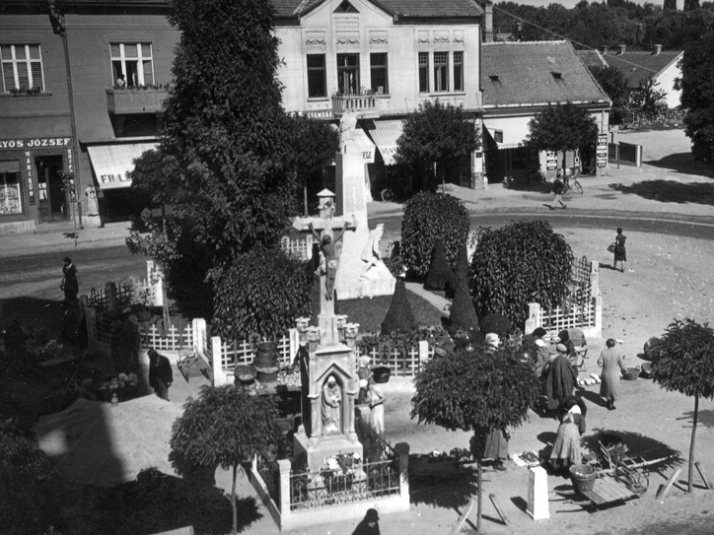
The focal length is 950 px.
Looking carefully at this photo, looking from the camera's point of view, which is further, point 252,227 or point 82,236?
point 82,236

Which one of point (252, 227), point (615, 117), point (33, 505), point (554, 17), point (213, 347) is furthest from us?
point (554, 17)

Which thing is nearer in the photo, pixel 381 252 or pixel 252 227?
pixel 252 227

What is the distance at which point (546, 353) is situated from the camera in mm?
20299

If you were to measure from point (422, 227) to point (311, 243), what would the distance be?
4.80 metres

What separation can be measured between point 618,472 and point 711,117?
25133 mm

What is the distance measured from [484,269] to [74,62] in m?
20.8

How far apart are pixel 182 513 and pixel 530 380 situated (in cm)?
565

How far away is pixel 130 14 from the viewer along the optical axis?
37982 millimetres

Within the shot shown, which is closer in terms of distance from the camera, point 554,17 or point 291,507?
point 291,507

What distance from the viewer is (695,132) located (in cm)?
3809

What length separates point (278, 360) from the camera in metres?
21.5

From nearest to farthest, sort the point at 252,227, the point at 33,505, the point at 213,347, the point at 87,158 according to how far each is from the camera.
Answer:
1. the point at 33,505
2. the point at 213,347
3. the point at 252,227
4. the point at 87,158

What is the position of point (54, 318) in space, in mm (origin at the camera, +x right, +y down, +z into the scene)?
(-8038, 1366, 25551)

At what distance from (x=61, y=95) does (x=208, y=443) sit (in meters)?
26.8

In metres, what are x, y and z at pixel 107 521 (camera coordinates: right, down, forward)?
(-3.64, 3.72, 14.00)

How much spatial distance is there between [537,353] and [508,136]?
2771cm

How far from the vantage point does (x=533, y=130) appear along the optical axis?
43.9 metres

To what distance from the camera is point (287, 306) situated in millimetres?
22194

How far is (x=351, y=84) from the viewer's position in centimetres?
4341

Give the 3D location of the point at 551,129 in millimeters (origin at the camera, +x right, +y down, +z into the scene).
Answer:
(8894, -6305, 43221)

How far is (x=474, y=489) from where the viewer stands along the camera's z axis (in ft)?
50.9

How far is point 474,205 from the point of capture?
1609 inches
